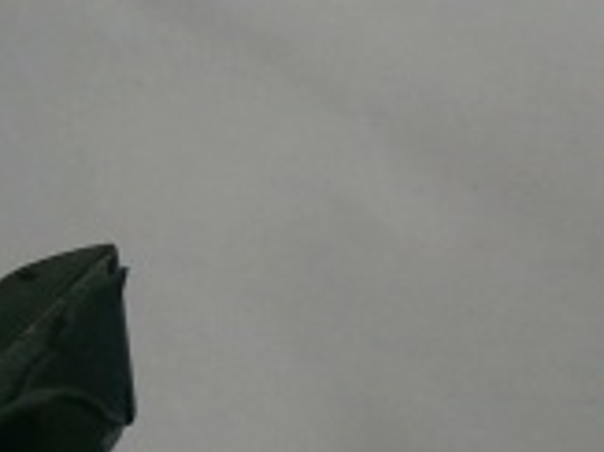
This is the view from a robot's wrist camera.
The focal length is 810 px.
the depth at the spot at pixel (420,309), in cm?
20.7 centimetres
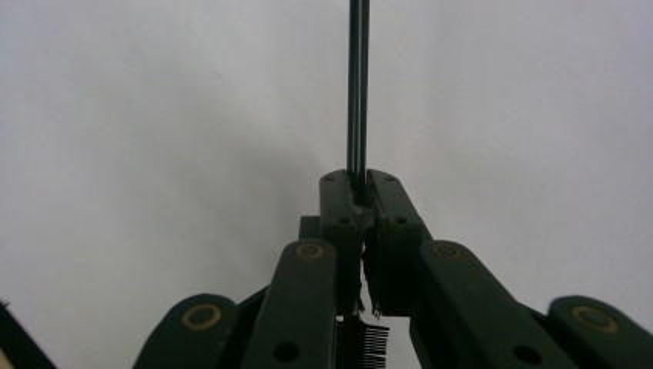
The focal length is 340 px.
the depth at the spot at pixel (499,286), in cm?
6.2 centimetres
